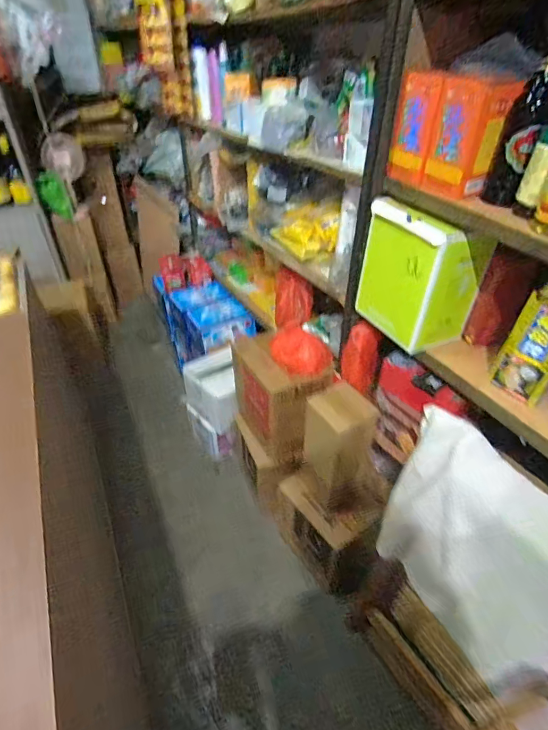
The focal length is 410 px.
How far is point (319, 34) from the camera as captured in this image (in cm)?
152.0

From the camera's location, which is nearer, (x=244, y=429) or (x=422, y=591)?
(x=422, y=591)

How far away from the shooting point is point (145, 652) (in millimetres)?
1135

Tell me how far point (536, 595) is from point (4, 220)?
2.507m

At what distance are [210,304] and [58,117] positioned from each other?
1467 millimetres

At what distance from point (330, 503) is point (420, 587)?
0.369 meters

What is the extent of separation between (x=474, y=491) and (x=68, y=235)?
2366 mm

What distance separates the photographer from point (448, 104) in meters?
0.768

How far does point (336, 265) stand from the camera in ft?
3.884

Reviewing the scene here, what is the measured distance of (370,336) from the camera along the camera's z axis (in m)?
1.078

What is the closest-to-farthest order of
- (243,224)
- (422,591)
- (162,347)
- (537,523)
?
(537,523), (422,591), (243,224), (162,347)

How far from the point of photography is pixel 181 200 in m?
2.279

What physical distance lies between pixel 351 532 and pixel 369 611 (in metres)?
0.217

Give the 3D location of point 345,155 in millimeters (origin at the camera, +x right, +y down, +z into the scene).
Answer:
(176, -511, 1065)

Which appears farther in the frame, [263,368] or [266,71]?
[266,71]

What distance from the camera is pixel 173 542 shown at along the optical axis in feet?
4.821

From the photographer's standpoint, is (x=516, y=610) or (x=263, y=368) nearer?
(x=516, y=610)

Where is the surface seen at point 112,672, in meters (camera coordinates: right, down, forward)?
(-0.445, 0.849, 1.063)

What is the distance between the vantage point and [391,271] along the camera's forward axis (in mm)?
927

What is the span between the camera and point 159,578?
1.367m

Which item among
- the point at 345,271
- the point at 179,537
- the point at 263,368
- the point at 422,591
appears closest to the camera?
the point at 422,591

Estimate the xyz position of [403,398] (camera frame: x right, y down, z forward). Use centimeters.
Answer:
(31.4, 8.6, 100.2)

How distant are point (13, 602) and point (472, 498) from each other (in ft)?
2.526
